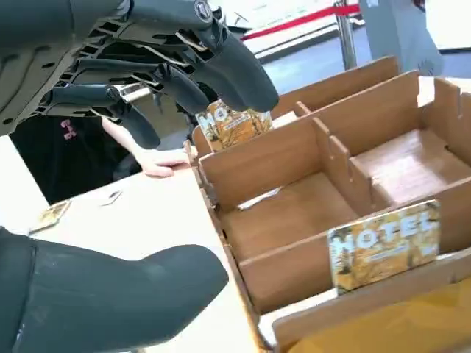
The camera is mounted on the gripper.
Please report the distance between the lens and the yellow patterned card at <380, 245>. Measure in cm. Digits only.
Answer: 15.5
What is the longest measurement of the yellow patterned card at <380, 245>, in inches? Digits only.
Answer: 2.2
